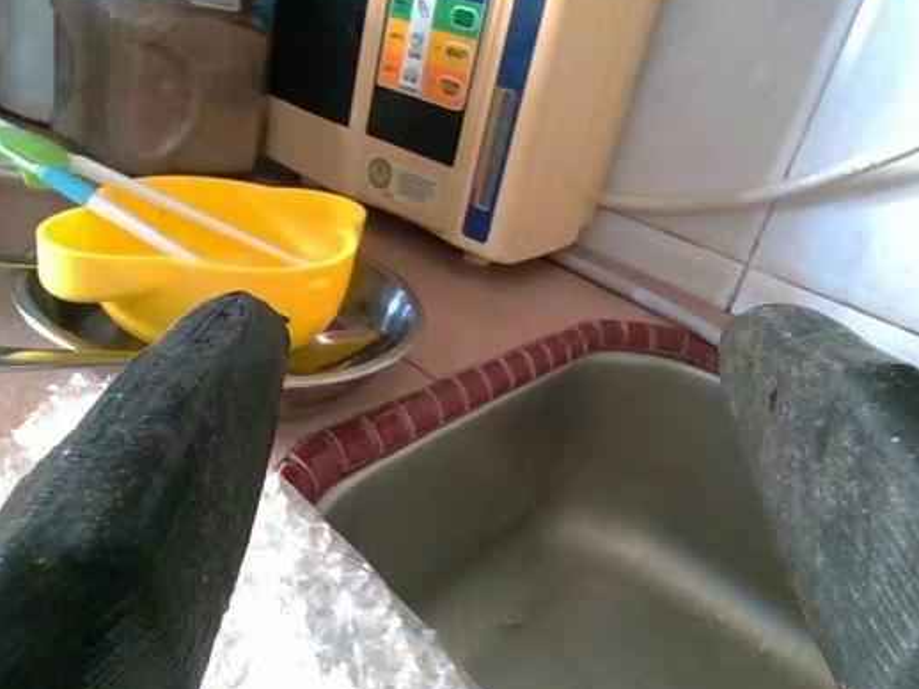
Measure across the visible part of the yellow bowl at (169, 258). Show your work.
Real span ≈ 11.1 cm
Opposite edges: (38, 254), (352, 265)
Apparent span = √((352 - 38)² + (265 - 254)²) = 314 px
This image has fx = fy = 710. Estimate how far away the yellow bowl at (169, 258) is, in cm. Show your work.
Depth = focal length × real span / apparent span = 710 × 11.1 / 314 = 25.1 cm
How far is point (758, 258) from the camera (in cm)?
49.0
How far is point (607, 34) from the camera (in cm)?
41.2
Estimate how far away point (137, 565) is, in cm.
5.8
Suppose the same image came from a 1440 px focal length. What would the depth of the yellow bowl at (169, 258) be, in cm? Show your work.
Depth = focal length × real span / apparent span = 1440 × 11.1 / 314 = 50.9 cm
